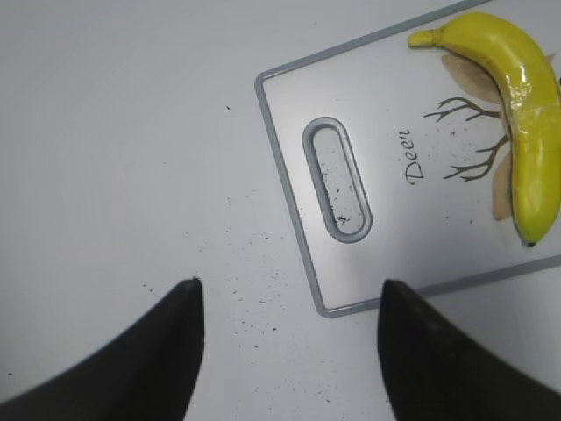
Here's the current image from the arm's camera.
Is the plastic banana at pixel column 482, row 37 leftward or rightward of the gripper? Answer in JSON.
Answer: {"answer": "right"}
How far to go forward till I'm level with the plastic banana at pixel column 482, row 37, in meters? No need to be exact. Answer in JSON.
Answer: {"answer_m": 0.24}
